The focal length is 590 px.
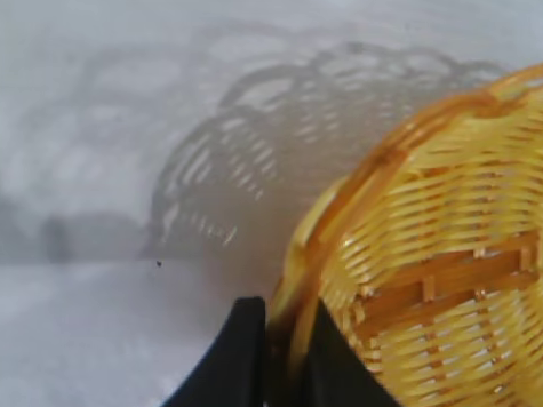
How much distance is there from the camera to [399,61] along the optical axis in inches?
7.72

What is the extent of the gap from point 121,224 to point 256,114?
0.05 meters

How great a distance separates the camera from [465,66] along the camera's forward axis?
0.702 ft

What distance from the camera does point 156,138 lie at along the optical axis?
15.9cm

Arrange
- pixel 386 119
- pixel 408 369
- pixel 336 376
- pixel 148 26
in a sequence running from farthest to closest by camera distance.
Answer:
1. pixel 386 119
2. pixel 408 369
3. pixel 148 26
4. pixel 336 376

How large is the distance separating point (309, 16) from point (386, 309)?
89 millimetres

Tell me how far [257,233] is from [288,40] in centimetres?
5.8

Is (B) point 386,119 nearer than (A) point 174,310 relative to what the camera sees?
No

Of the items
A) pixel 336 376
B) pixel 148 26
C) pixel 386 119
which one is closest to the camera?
pixel 336 376

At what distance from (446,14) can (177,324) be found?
13.7 cm

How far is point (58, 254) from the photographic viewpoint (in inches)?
5.92

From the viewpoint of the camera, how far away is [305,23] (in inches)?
6.93

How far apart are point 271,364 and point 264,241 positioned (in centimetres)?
8.4

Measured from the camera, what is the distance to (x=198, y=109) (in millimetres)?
164

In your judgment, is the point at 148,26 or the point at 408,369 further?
the point at 408,369

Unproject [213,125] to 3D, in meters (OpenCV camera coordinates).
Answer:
(-0.016, -0.022, 0.167)

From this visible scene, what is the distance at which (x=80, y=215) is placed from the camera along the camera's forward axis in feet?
0.50

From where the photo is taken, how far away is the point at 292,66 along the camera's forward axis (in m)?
0.18

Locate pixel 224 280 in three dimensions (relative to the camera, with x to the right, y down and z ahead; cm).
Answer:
(-1.4, 2.3, 17.8)

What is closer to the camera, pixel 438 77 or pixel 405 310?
pixel 405 310

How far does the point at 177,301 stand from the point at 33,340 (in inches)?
1.54

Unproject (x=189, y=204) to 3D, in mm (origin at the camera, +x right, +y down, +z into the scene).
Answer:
(-23, 0, 168)

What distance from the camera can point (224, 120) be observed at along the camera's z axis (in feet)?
0.55
